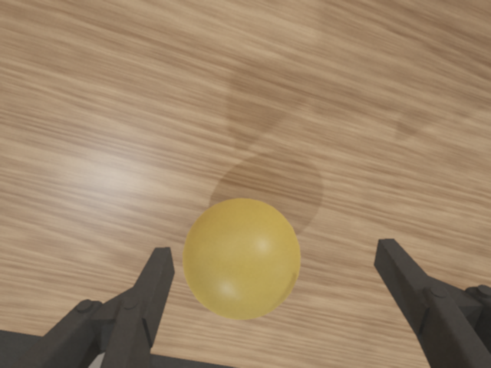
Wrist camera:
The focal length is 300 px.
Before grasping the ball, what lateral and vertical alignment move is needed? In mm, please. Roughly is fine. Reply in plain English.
The alignment correction needed for the ball in the tool frame is 14 mm left and 10 mm down.
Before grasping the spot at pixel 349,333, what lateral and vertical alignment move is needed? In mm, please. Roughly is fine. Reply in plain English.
The alignment correction needed for the spot at pixel 349,333 in the tool frame is 80 mm right and 148 mm down.
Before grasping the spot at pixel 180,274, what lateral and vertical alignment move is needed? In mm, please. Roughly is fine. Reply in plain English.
The alignment correction needed for the spot at pixel 180,274 in the tool frame is 61 mm left and 75 mm down.
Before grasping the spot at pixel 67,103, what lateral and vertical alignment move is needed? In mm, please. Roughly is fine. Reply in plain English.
The alignment correction needed for the spot at pixel 67,103 in the tool frame is 113 mm left and 53 mm up.
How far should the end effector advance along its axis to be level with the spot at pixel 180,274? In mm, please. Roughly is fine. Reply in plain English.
Measured along the approach axis, the fingertips are short of the spot at pixel 180,274 by 71 mm.
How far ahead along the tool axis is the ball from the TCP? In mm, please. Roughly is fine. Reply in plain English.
In the gripper's forward direction, the gap from the tips to the ball measures 11 mm.
